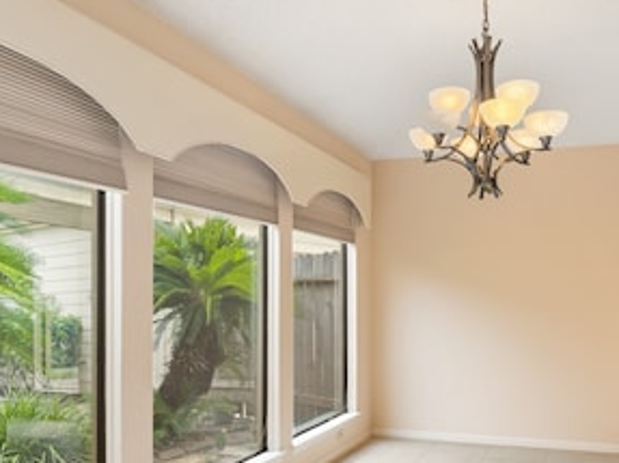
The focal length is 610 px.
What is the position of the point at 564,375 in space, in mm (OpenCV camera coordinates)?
(2127, 1204, 4741)

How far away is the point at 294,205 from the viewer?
4.21 meters

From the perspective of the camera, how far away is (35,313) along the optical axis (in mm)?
2518

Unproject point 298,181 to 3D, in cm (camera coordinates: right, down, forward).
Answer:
(-5, -31, 409)

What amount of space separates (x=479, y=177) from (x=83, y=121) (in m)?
1.66

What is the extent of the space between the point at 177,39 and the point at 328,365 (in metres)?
2.91

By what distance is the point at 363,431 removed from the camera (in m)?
5.16

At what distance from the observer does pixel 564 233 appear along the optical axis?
487 centimetres

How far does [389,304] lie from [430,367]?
68cm

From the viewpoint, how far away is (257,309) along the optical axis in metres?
4.04

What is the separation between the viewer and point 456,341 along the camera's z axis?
514cm

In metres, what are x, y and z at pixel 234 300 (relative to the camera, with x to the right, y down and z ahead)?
(-0.45, 0.45, 3.86)

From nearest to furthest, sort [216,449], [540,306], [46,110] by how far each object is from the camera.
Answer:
1. [46,110]
2. [216,449]
3. [540,306]

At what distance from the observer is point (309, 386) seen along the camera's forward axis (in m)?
4.62

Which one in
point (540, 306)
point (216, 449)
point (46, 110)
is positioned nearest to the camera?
point (46, 110)

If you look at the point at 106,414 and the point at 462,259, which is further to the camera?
the point at 462,259

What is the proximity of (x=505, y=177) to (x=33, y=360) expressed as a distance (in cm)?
392

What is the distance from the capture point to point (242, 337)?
12.8 feet

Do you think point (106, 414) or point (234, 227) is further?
point (234, 227)

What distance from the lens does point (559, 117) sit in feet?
8.32

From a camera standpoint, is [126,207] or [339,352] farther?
[339,352]

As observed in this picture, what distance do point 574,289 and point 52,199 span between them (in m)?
3.95

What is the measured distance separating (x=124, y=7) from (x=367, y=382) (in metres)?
3.66
